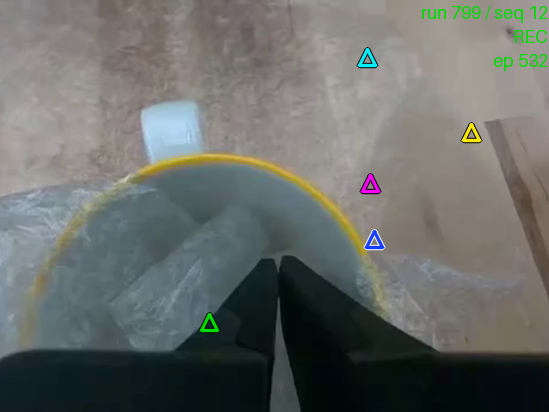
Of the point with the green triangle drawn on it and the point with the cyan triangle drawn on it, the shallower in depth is the point with the green triangle drawn on it.
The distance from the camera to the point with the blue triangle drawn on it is 21 cm.
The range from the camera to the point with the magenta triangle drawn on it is 21 cm.
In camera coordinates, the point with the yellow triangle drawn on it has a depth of 23 cm.
